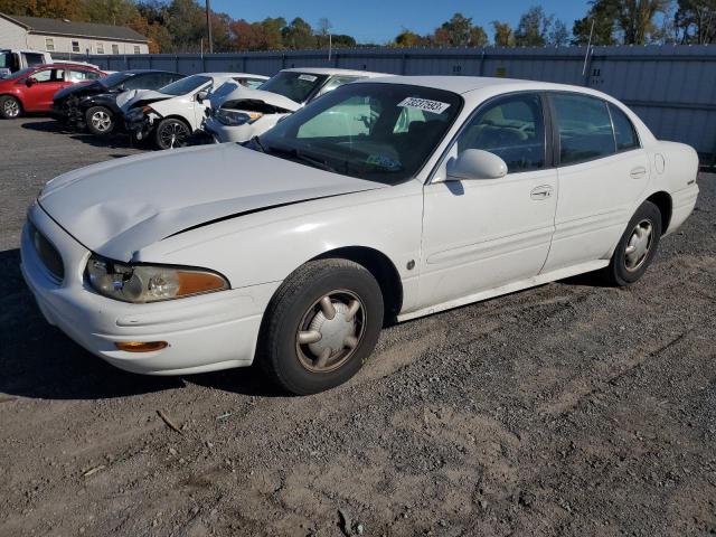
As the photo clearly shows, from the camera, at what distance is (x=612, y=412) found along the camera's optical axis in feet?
10.4

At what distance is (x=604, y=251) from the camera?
4562 mm

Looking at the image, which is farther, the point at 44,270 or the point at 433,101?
the point at 433,101

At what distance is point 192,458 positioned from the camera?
2609 mm

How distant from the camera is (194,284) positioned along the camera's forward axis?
2584mm

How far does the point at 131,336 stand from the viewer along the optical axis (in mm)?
2520

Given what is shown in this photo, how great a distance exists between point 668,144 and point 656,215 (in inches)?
24.8

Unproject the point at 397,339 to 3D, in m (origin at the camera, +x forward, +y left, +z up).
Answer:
(3.82, -0.25, -0.45)

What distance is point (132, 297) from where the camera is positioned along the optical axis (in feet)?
8.31

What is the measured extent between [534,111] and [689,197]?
86.5 inches

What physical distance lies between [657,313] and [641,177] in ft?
3.42

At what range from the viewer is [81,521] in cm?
221

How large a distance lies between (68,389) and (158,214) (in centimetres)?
106

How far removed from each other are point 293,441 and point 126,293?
100 centimetres

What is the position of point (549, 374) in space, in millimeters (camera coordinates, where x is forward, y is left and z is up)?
(3531, -1133, -624)

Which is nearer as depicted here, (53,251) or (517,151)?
(53,251)

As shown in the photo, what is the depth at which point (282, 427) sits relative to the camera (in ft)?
9.34

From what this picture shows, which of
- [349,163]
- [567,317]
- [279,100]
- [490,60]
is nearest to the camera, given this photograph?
[349,163]

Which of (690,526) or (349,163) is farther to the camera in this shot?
(349,163)

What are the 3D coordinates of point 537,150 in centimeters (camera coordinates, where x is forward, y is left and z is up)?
(388, -116, 77)

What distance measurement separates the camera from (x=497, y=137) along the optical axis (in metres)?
3.72

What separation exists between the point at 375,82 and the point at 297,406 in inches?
91.3

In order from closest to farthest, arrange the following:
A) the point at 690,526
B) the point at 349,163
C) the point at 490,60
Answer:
the point at 690,526 < the point at 349,163 < the point at 490,60
